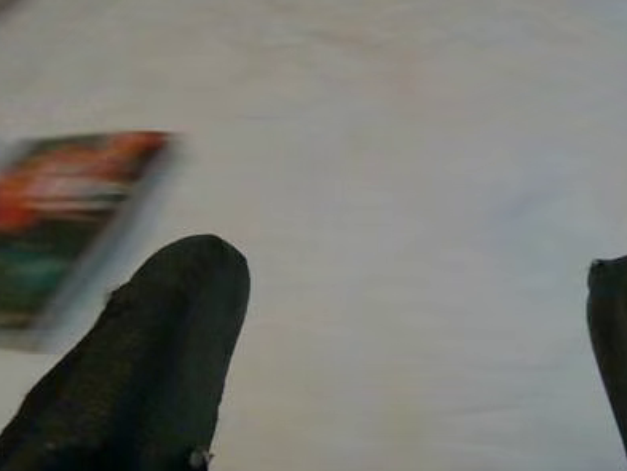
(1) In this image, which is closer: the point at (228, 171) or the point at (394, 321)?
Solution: the point at (394, 321)
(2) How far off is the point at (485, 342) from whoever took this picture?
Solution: around 12.9 inches
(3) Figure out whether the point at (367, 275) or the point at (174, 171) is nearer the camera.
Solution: the point at (367, 275)
